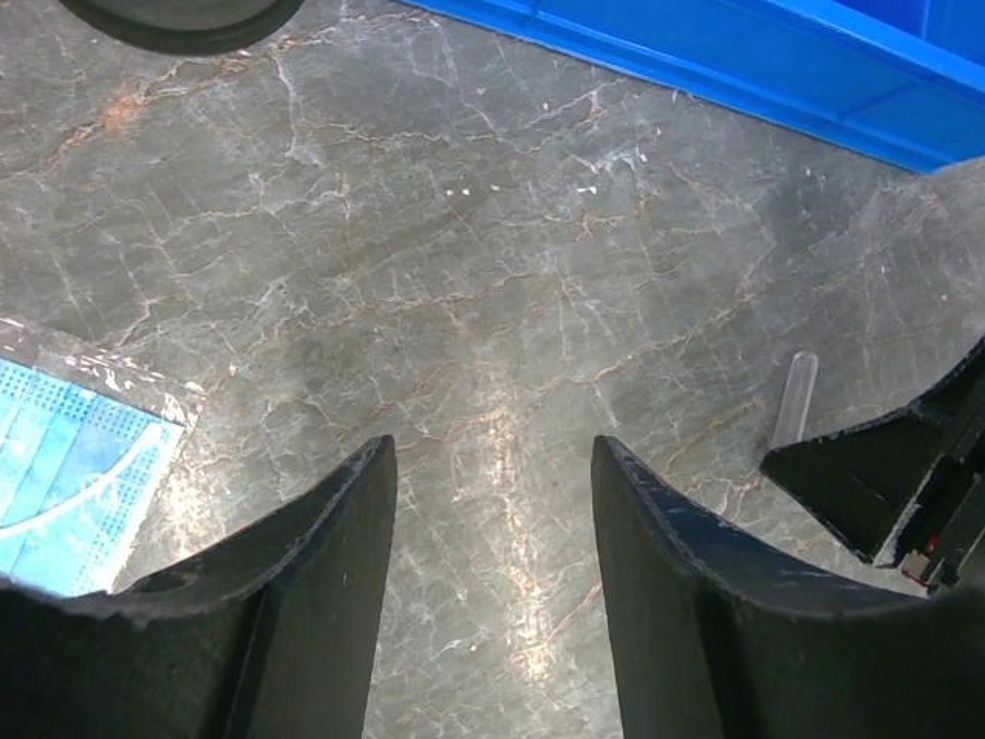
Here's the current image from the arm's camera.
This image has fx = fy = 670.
How far to the side of the end effector does the blue divided tray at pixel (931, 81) lie? No need to be exact. Answer: Right by 18 centimeters
Which direction and how far sideways to align the fingertips with the mask? No need to be exact. Answer: Left by 18 centimeters
Report the distance the mask lies ahead of the fingertips along the gripper's heading. No need to be exact. Answer: 4 centimeters
